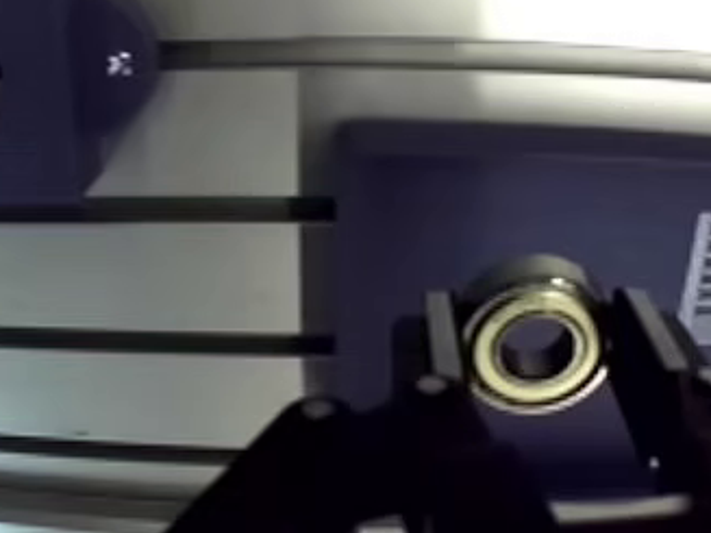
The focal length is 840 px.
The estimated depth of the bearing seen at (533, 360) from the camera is 182 mm.
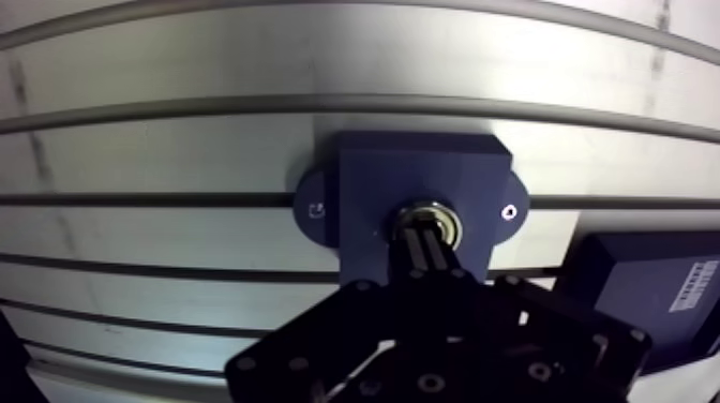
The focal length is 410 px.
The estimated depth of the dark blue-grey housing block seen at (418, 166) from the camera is 169 mm.
